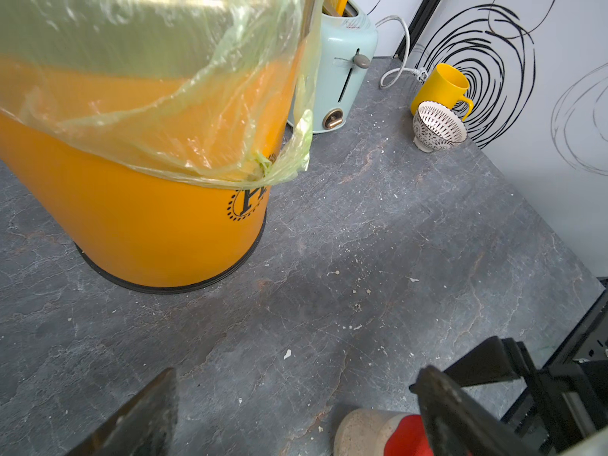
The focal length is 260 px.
the surface at column 425, row 410 compared to the surface at column 334, row 164, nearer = The surface at column 425, row 410
the surface at column 201, row 430 to the surface at column 413, row 436 depth separation = 0.063 m
farther from camera (the surface at column 491, row 56 vs the surface at column 410, row 370) = The surface at column 491, row 56
the surface at column 342, row 413 z distance from camera = 0.279 m
the surface at column 201, row 430 to the surface at column 491, row 56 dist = 0.878 m
true distance the surface at column 342, row 413 to the surface at column 425, row 410 = 0.231 m
3D dist the surface at column 334, row 164 to the surface at column 413, row 436 = 0.378 m
